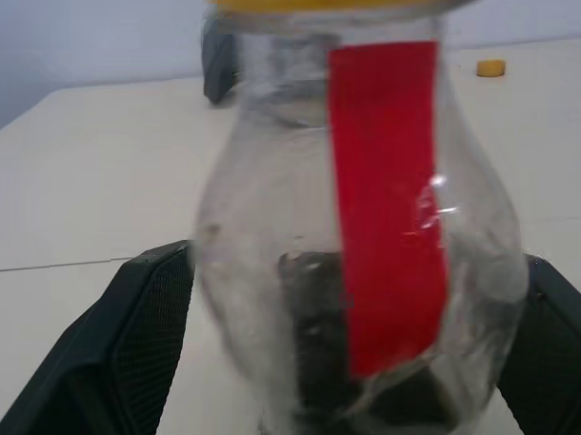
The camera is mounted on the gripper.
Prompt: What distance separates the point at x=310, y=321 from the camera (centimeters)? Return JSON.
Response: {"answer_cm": 7.8}

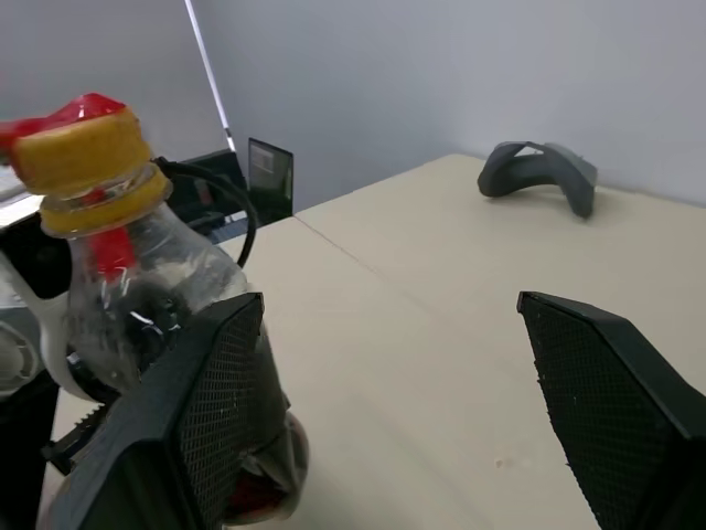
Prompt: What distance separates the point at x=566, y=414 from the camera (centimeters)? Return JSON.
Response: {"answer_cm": 8.2}

